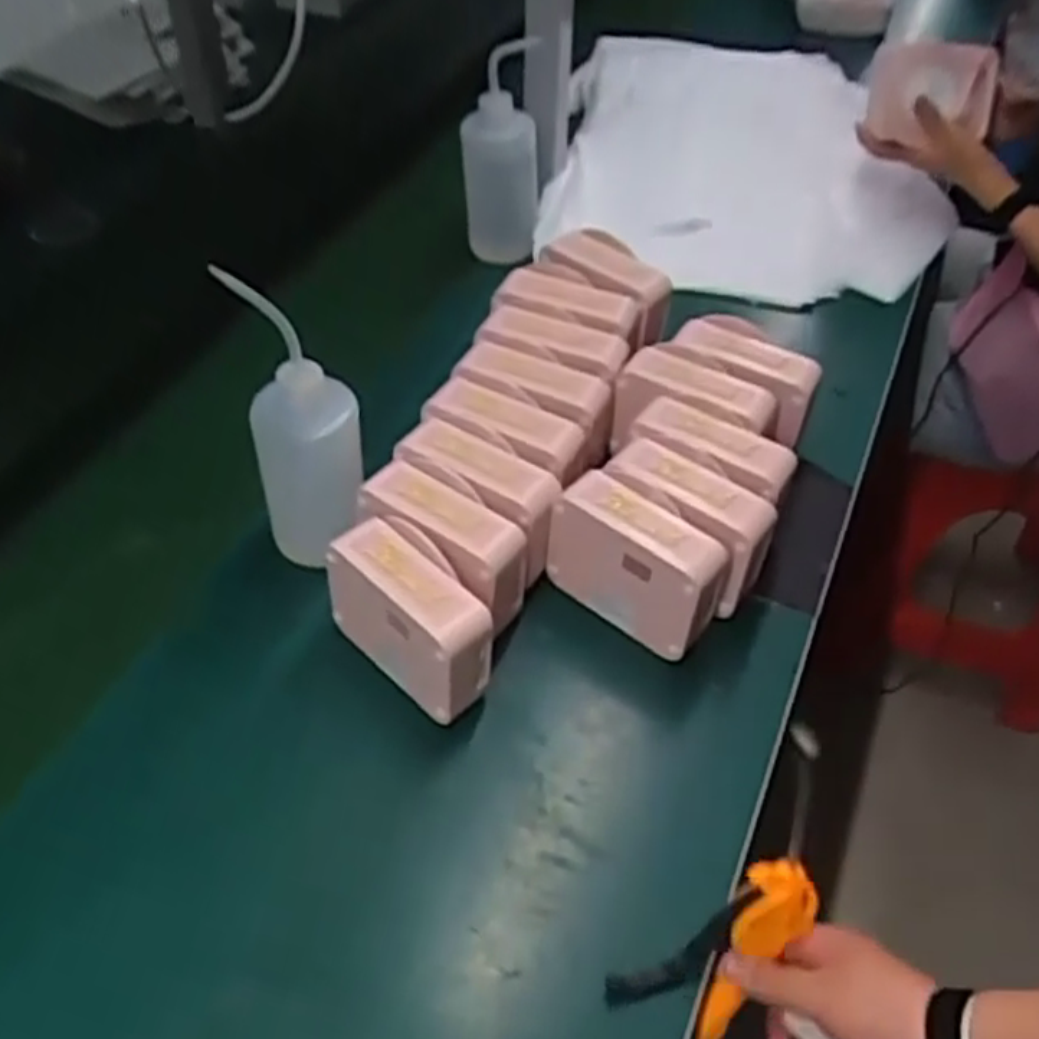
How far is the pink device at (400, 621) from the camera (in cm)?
70.8
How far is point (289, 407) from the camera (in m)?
0.689
